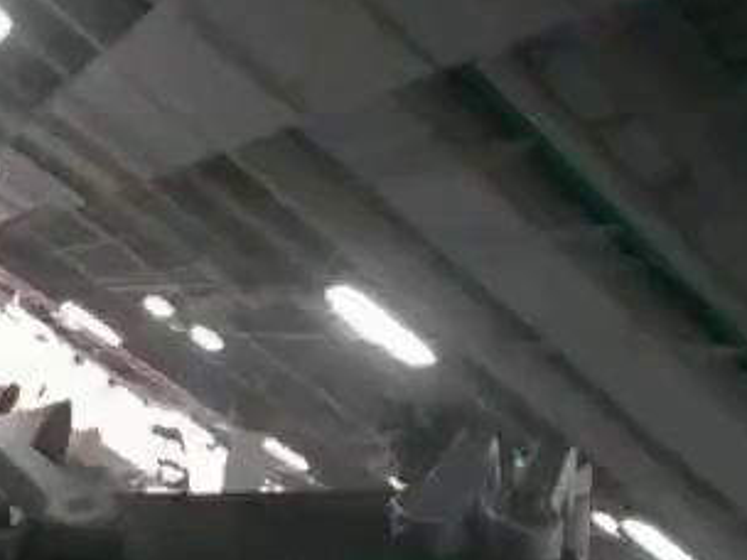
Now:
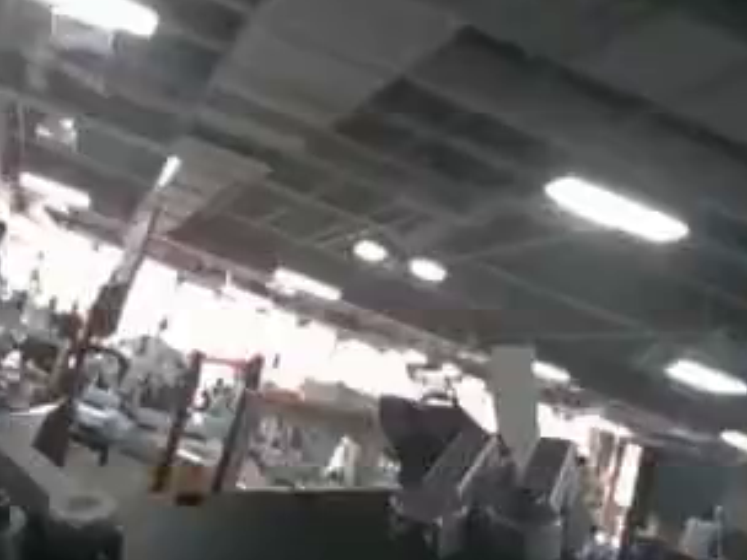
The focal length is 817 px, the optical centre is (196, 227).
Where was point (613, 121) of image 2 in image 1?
[396, 247]
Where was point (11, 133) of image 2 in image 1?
out of view
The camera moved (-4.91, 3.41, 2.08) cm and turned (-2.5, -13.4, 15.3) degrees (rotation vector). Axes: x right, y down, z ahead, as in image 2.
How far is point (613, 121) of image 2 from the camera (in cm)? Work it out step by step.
Same point in image 1: (396, 247)
Lens distortion: small
Corrected for the turn = (396, 247) rotated by (2.5, 13.4, -15.3) degrees = (606, 126)
Shift in x = 606 - 613 = -7 px, too small to triangulate
Depth ≈ 469.1 cm
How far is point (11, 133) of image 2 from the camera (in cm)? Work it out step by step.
Same point in image 1: out of view, so can't triangulate
Depth ≈ 824.6 cm
